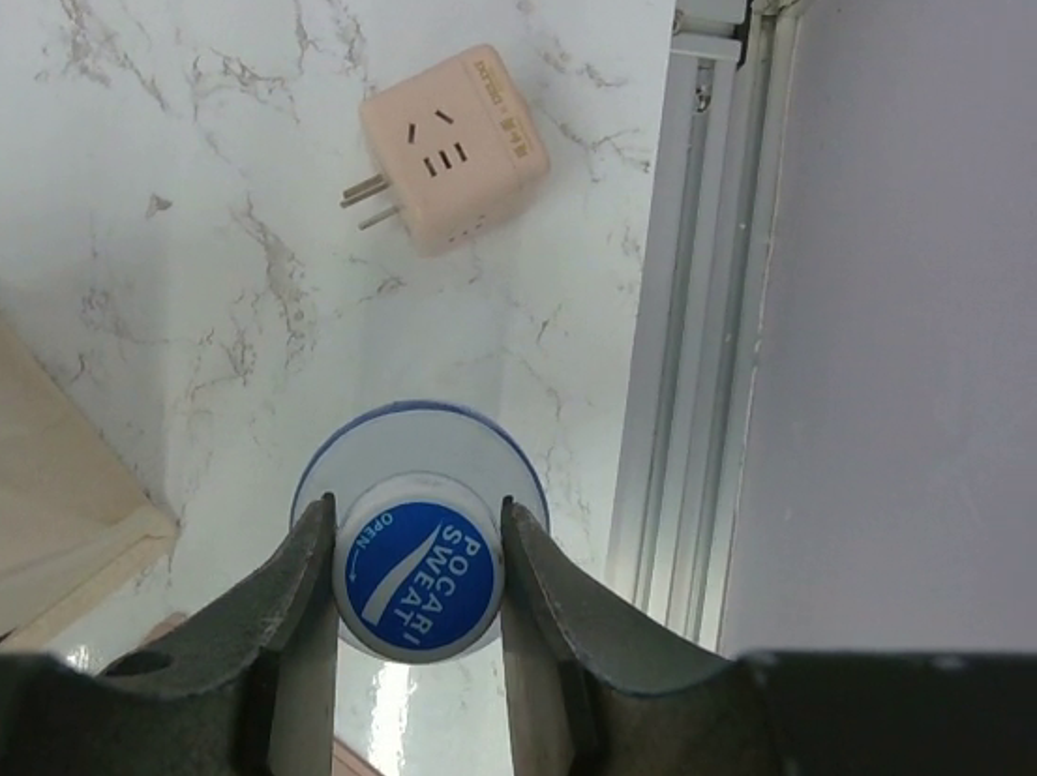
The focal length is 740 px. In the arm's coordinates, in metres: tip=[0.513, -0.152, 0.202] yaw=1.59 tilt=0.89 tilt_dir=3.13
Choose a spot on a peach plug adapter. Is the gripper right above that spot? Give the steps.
Peach plug adapter: pixel (460, 156)
Going straight down, the gripper lands at: (424, 523)
Error right in the image ≈ 0.017 m
Error up in the image ≈ 0.123 m
Image right, in the arm's axes = (cos(yaw), sin(yaw)) = (cos(1.59), sin(1.59)) = (-0.019, 1.000)
Image up, in the arm's axes = (-sin(yaw), cos(yaw)) = (-1.000, -0.019)
Move = error right × image right + error up × image up = 0.017 × (-0.019, 1.000) + 0.123 × (-1.000, -0.019) = (-0.123, 0.015) m
Target = tip + move = (0.513, -0.152) + (-0.123, 0.015) = (0.390, -0.137) m
Distance to move = √((-0.123)² + 0.015²) = 0.124 m
Lined up (within 0.02 m)? 0.124 ≥ 0.02, so no
